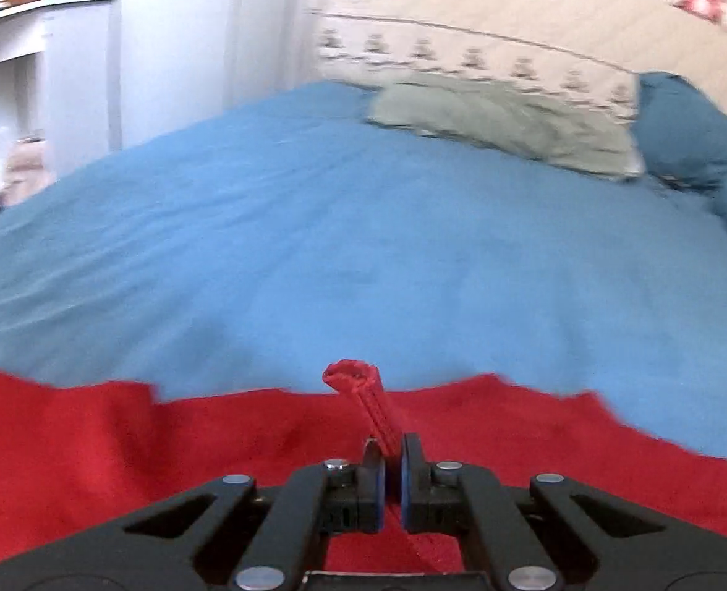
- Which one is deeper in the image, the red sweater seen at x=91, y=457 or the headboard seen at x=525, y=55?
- the headboard
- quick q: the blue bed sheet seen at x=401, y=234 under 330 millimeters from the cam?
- no
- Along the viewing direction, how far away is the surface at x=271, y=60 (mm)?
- 1405 millimeters
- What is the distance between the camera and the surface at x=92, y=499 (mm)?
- 203 millimeters
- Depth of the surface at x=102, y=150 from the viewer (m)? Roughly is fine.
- 0.80 meters
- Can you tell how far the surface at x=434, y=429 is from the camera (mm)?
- 277 millimeters
